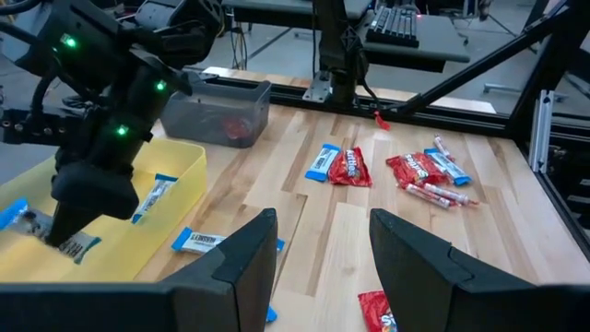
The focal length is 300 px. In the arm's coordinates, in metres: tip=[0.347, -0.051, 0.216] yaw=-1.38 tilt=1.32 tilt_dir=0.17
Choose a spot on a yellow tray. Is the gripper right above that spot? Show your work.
Yellow tray: pixel (31, 262)
Going straight down, the gripper lands: below the picture
Gap right in the picture ≈ -0.299 m
Gap up in the picture ≈ 0.136 m
Picture right, in the arm's axes = (cos(yaw), sin(yaw)) = (cos(-1.38), sin(-1.38)) = (0.190, -0.982)
Picture up, in the arm's axes = (-sin(yaw), cos(yaw)) = (0.982, 0.190)
Move = gap right · picture right + gap up · picture up = -0.299 · (0.190, -0.982) + 0.136 · (0.982, 0.190) = (0.077, 0.319) m
Target = tip + move = (0.347, -0.051) + (0.077, 0.319) = (0.424, 0.268) m
Distance to move = √(0.077² + 0.319²) = 0.328 m
Lined up (within 0.02 m)? 0.328 ≥ 0.02, so no
